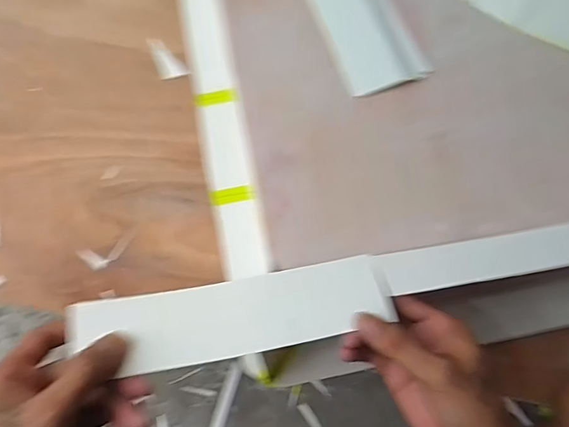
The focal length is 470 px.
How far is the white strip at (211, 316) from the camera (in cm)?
34.2
